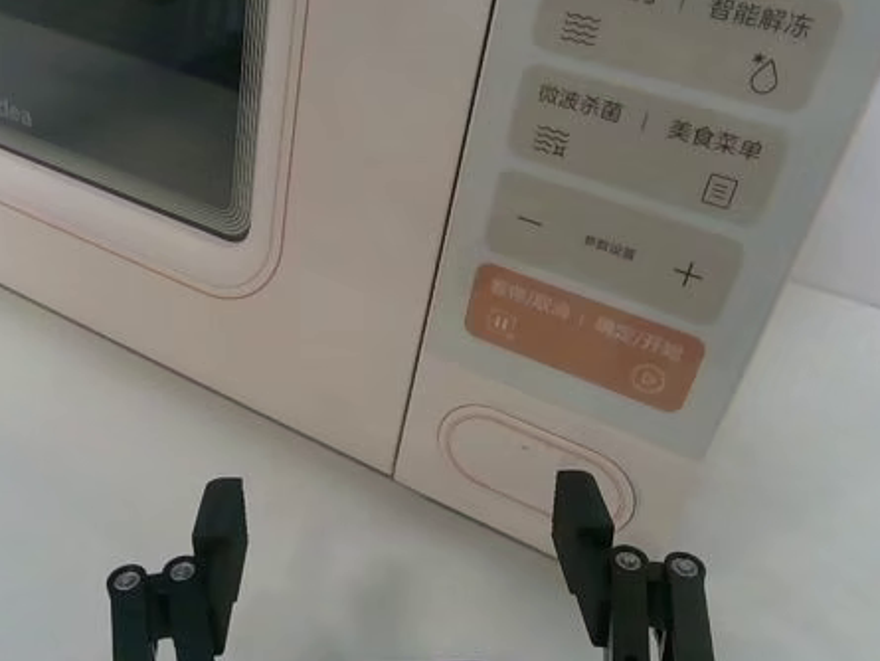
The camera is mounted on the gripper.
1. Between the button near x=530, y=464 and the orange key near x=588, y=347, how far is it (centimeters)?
4.4 centimeters
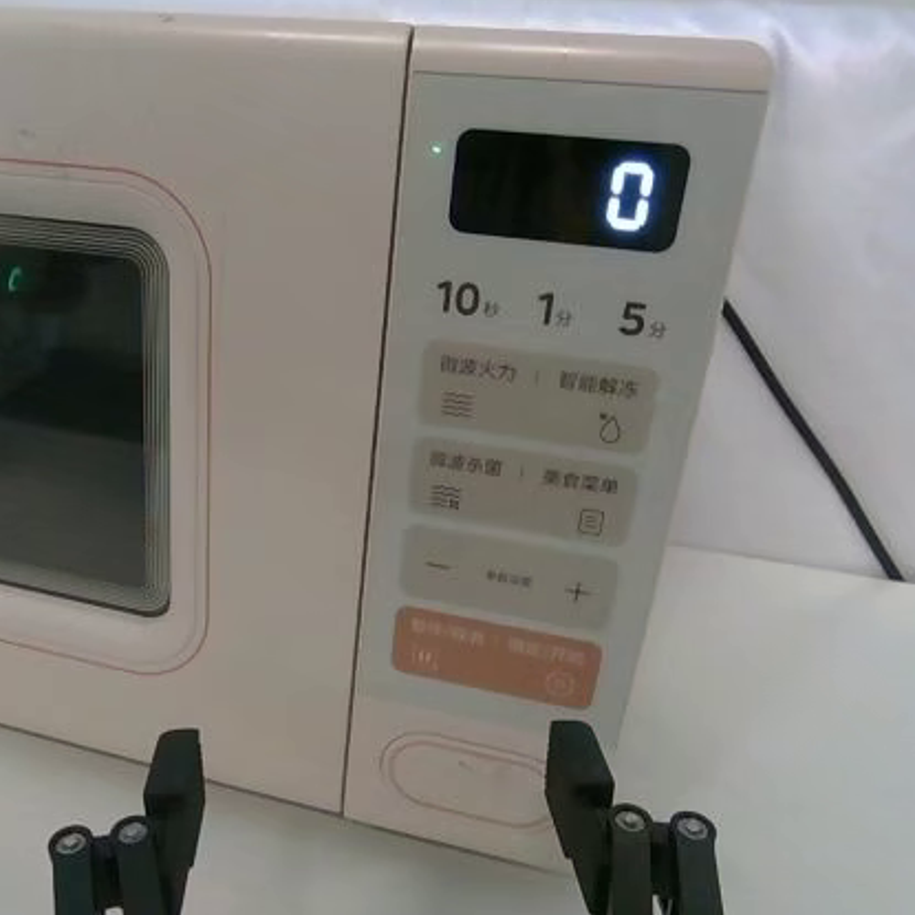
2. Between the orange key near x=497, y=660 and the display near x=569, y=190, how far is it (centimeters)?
12.9 centimeters
